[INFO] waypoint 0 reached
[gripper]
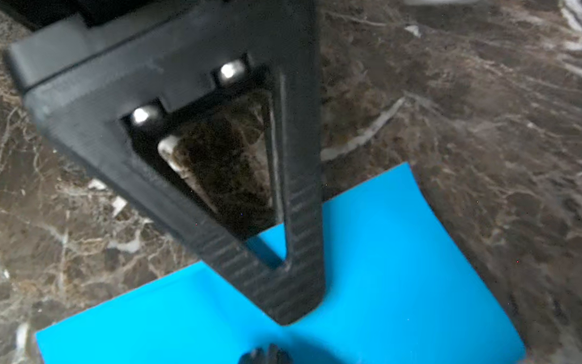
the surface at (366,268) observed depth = 10.5 cm
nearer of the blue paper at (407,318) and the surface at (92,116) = the surface at (92,116)
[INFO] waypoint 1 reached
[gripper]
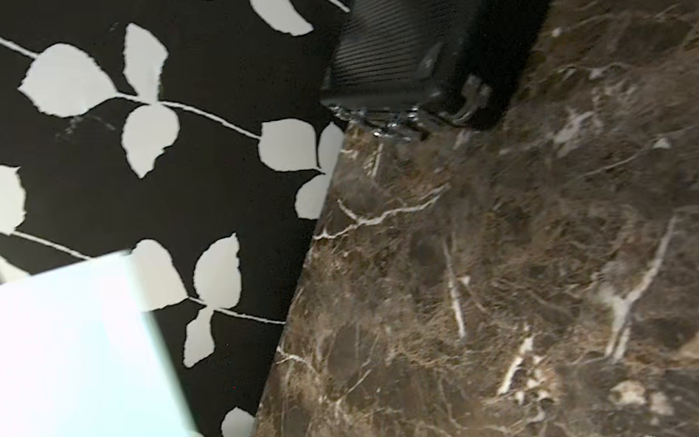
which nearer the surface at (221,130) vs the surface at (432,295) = the surface at (432,295)
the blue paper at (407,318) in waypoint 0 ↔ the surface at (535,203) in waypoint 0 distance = 6.2 cm
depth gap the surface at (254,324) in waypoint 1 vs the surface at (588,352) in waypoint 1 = 45.3 cm
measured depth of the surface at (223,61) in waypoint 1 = 66.5 cm
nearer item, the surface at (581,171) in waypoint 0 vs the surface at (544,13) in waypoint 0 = the surface at (581,171) in waypoint 0
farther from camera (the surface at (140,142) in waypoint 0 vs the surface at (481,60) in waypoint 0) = the surface at (481,60) in waypoint 0
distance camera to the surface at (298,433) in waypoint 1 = 51.3 cm
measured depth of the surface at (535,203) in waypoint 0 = 12.6 cm
